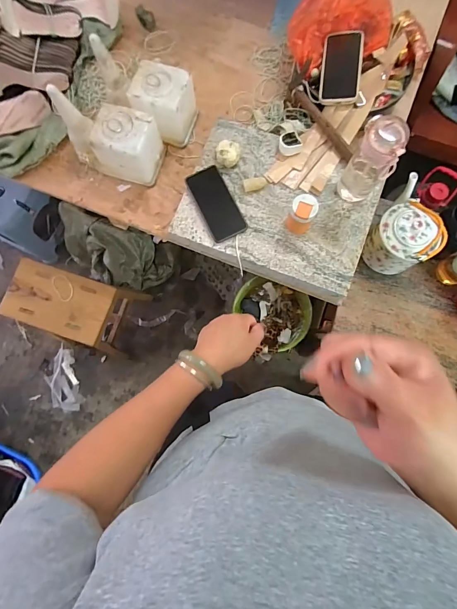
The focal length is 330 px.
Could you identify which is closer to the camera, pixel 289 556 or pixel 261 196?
pixel 289 556

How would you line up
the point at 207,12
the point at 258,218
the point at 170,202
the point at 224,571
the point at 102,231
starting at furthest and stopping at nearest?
1. the point at 102,231
2. the point at 207,12
3. the point at 170,202
4. the point at 258,218
5. the point at 224,571

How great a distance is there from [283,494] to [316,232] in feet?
1.866

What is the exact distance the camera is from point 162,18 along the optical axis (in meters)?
0.862

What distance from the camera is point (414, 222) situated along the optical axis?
0.798 meters

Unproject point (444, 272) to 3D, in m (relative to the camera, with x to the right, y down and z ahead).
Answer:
(0.623, -0.094, 0.939)

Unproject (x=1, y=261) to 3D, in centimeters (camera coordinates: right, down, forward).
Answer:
(-104.7, -19.9, 150.1)

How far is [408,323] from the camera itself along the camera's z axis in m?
0.942

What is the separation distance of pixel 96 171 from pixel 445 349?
1.036 m

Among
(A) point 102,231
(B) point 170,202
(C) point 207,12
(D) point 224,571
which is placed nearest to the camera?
(D) point 224,571

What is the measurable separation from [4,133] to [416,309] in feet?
3.777

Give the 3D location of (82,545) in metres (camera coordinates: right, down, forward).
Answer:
(-0.116, 0.192, 0.260)

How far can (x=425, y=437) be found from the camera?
0.194 m

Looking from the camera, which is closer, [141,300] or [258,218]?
[258,218]

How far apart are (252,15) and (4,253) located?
1.368 meters

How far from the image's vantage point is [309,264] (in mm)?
680

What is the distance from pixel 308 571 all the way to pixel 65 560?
6.99 inches

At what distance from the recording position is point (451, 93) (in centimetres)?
115.1

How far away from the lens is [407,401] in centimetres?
18.7

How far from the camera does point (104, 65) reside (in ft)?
2.190

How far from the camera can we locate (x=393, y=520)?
0.660 ft

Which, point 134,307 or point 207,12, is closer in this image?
point 207,12

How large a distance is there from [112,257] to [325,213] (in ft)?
3.063
